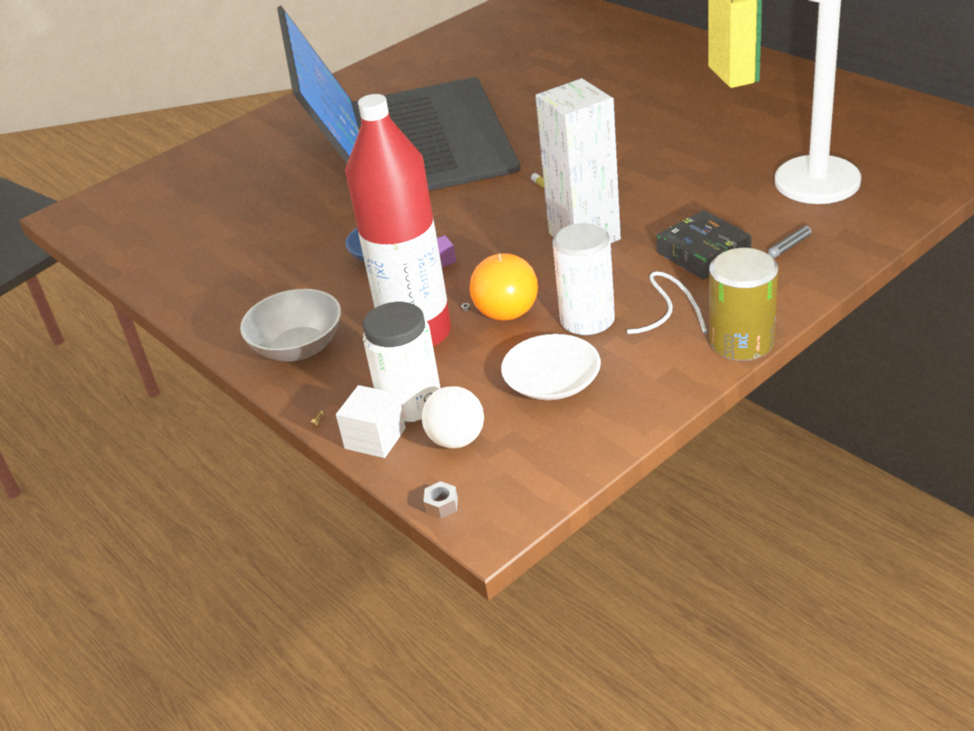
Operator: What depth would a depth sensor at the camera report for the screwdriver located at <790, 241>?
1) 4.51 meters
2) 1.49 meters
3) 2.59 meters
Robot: 2
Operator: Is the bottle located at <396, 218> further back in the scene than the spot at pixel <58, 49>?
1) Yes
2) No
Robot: 2
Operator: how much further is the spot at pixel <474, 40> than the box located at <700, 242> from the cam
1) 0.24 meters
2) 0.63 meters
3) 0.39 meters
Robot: 2
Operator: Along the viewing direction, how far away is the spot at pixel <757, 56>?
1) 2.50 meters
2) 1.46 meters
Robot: 2
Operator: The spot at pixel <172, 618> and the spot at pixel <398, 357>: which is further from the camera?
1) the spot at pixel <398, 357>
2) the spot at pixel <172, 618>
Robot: 2
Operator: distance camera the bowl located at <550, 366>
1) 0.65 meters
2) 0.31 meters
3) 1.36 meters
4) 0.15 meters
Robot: 3
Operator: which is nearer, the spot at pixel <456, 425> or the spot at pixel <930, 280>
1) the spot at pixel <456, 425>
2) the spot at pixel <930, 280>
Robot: 1
